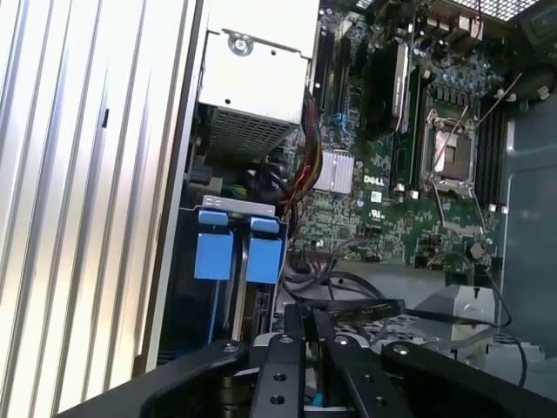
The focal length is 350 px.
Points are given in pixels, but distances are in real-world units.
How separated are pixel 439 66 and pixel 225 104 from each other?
0.338 meters

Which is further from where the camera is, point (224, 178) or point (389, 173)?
point (389, 173)

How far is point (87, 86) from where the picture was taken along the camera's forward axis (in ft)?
1.090

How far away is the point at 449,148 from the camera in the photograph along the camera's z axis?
0.423 meters

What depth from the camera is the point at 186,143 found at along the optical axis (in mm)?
188

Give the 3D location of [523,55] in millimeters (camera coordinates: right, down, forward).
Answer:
(313, -202, 435)

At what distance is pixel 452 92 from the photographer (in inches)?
16.76

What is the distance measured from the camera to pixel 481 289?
331 mm

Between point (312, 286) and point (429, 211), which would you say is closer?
point (312, 286)

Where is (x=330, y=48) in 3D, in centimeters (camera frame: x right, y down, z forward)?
(5.8, -18.3, 38.0)

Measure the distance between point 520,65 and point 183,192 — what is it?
475 millimetres

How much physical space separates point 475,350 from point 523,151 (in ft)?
0.893

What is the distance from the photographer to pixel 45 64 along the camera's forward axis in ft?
1.042

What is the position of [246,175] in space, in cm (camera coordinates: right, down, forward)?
(-2.9, -3.6, 32.6)

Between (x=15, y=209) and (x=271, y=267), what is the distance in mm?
253

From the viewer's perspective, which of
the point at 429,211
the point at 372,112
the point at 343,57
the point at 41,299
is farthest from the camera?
the point at 429,211

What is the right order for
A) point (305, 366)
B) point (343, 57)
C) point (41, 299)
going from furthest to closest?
1. point (343, 57)
2. point (41, 299)
3. point (305, 366)

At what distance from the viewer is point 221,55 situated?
200mm

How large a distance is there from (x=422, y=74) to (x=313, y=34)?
23.4 centimetres

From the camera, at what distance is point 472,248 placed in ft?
1.388

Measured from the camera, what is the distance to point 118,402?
78mm

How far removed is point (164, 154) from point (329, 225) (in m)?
0.189

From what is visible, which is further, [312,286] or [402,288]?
[402,288]
